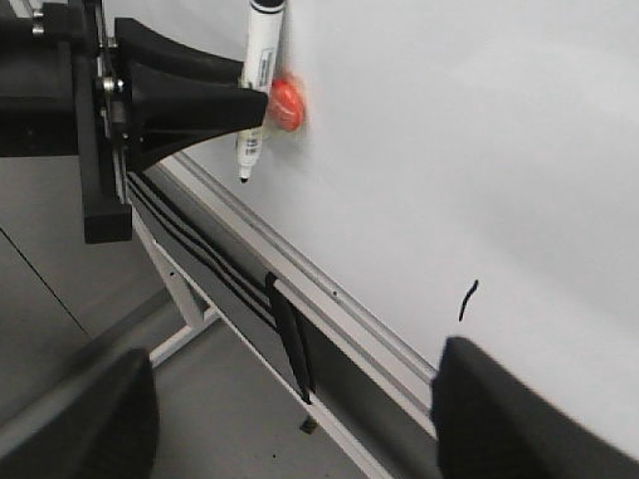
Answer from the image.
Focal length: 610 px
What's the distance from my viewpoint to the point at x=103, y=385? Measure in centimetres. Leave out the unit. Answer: 9.4
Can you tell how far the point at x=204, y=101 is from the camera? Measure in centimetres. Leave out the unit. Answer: 27.9
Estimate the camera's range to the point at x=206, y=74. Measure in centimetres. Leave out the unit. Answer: 29.1
